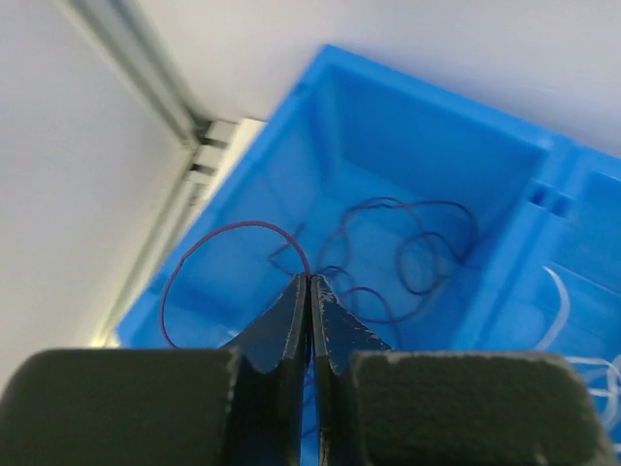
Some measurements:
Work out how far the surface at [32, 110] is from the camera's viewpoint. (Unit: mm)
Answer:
Its depth is about 245 millimetres.
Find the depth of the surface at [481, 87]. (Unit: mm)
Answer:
It's about 231 millimetres away.
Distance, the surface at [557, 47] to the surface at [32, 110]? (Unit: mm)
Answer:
About 311 millimetres.
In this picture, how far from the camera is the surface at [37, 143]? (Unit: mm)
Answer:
The camera is 255 millimetres from the surface at [37, 143].
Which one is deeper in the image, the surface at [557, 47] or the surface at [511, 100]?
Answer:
The surface at [511, 100] lies farther out.
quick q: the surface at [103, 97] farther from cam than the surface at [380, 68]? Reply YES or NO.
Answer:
YES
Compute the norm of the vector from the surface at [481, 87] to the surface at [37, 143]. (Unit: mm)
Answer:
My estimate is 292 millimetres.
